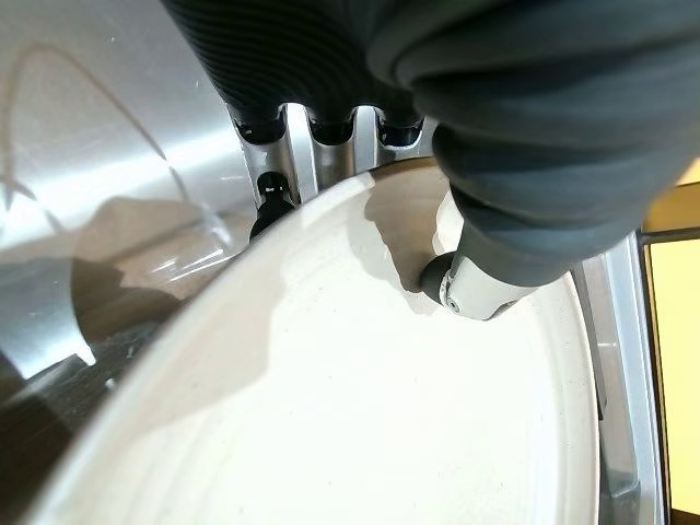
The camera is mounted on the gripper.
What's the depth of the surface at (361, 329) in this frame, in mm? No need to be exact.
113
Camera-wise, the surface at (535, 198) or the surface at (337, 220), which is closer?
surface at (535, 198)
How far is the surface at (130, 492) from me, looking through this camera, in mm? No need to be exact.
67
what's the real distance the surface at (462, 311) to the surface at (535, 198)
Give it in mm. No need to be exact.
61
Tell me the distance from the viewpoint to the surface at (462, 311). Give it in mm. No need to be exact.
108
What's the camera depth reading for the surface at (335, 448), in mm? No need to be exact.
114
From the camera, how far is the surface at (296, 451), in mm? No need to be exact.
104
Any idea how far the surface at (296, 451) is from the surface at (361, 329), in mm? No need to be exact.
42
